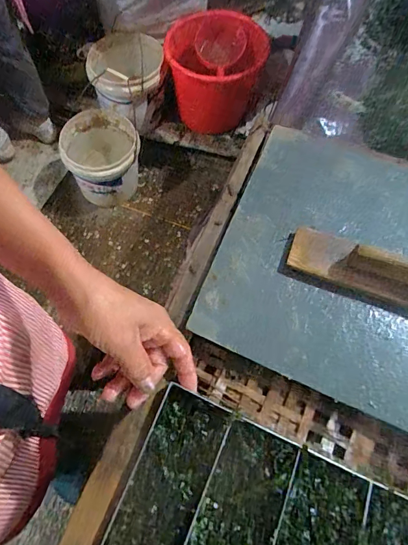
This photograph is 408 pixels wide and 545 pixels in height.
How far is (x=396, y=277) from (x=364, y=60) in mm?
603

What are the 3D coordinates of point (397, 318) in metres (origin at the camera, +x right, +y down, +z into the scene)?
(0.183, 0.042, 0.404)

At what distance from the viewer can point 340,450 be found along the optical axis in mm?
380

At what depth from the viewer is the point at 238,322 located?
0.40 metres

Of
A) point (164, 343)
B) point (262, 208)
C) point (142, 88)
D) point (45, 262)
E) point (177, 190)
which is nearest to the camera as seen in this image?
point (45, 262)

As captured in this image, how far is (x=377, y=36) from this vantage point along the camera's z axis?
2.636ft

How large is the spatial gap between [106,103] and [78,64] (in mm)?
297

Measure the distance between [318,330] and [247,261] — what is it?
0.10m

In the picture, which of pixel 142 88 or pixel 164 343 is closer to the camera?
pixel 164 343

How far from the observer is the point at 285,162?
0.47 metres

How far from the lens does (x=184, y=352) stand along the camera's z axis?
14.62 inches

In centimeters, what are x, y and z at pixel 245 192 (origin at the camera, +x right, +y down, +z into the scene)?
(4.7, -9.4, 45.7)

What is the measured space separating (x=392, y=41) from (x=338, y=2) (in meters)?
0.13

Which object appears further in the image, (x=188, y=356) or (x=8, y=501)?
(x=8, y=501)

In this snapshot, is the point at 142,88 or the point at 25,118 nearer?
the point at 142,88

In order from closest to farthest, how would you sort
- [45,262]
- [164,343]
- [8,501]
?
[45,262]
[164,343]
[8,501]

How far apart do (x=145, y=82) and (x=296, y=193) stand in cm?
104.3

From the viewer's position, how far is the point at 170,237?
1.52 metres

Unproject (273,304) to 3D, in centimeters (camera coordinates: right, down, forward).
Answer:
(6.7, 3.0, 40.6)

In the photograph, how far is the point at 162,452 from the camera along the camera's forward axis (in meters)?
0.36

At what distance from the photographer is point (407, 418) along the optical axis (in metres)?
0.37

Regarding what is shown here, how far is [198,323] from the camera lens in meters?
0.39

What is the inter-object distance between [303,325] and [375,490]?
14.1cm
